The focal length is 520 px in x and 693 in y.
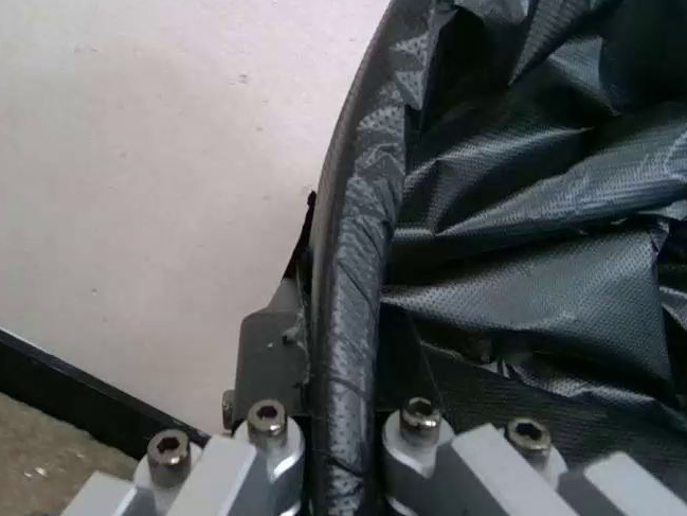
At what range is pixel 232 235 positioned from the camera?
1.437 feet

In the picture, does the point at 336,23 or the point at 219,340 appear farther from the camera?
the point at 219,340

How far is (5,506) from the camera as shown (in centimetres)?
42.0

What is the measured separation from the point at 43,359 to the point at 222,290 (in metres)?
0.19

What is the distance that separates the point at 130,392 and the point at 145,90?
0.25 meters

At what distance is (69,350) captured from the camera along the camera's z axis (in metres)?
0.47

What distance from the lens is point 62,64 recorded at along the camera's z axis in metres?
0.36

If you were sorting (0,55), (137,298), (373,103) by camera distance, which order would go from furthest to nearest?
(137,298), (0,55), (373,103)

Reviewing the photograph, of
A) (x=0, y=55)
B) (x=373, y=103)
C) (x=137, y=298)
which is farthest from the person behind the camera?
(x=137, y=298)

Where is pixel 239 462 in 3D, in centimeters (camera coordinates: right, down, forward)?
(-1.8, 2.6, 8.5)

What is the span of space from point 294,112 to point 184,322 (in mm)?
188

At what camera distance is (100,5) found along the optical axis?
1.136 feet

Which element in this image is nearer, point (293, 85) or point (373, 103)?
point (373, 103)

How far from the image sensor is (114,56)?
36.2 centimetres

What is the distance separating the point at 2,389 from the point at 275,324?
0.47 metres

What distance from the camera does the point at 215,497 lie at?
0.256 ft

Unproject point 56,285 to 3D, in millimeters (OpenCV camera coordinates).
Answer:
(-262, 19, 440)

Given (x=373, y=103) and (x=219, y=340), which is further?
(x=219, y=340)

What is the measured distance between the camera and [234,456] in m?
0.09

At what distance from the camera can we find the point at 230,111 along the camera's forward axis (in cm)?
39.1

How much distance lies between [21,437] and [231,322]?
222 mm

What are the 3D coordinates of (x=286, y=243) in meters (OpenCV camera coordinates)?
(-0.051, -0.009, 0.446)

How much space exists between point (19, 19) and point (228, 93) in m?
0.15
